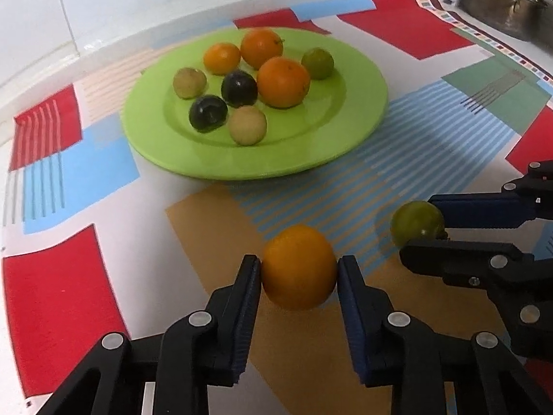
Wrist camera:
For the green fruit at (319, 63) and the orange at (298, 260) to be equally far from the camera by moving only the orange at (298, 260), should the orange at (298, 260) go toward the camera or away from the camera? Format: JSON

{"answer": "away from the camera"}

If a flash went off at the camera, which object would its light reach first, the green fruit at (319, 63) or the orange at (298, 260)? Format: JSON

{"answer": "the orange"}

